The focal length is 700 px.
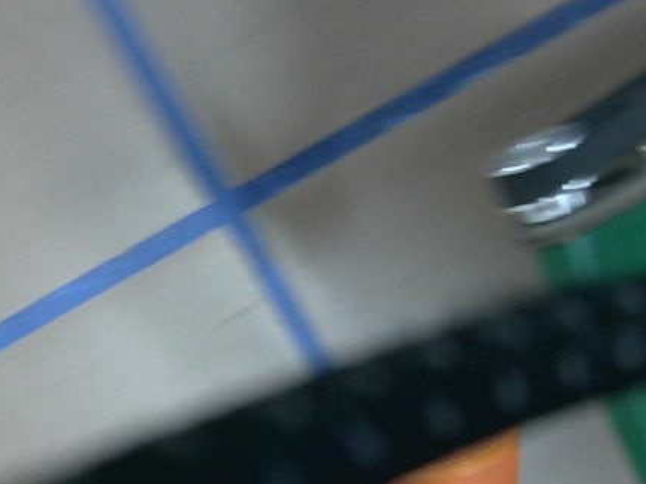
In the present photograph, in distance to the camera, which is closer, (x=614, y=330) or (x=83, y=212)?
(x=614, y=330)

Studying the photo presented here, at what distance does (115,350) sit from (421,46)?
169mm

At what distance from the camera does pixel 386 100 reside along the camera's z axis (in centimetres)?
26.6

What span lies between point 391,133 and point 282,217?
0.05 metres

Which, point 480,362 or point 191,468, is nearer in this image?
point 191,468

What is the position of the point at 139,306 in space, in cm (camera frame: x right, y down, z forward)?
(-7.4, 2.6, 28.3)

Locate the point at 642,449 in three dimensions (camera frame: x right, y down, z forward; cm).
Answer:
(10.8, 7.0, 23.1)

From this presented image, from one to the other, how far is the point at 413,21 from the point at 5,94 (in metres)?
0.15

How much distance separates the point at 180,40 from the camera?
258 mm

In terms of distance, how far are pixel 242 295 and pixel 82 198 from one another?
0.07m

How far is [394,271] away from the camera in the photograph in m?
0.28

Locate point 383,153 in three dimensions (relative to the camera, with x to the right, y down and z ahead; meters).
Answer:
(0.023, -0.034, 0.271)

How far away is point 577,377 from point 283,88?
14.7 centimetres

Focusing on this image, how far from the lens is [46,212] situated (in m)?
0.27

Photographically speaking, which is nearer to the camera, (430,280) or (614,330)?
(614,330)

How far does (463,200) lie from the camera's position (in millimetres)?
276

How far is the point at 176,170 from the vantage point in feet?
0.88

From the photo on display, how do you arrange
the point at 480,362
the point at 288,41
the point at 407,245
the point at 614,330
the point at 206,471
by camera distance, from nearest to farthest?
the point at 206,471, the point at 480,362, the point at 614,330, the point at 288,41, the point at 407,245

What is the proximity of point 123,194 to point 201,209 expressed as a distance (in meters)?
0.03

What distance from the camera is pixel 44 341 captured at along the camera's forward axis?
0.28 m

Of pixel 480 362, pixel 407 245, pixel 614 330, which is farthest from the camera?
pixel 407 245

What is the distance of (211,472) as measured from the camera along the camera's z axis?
0.14 m

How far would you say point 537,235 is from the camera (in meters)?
0.21
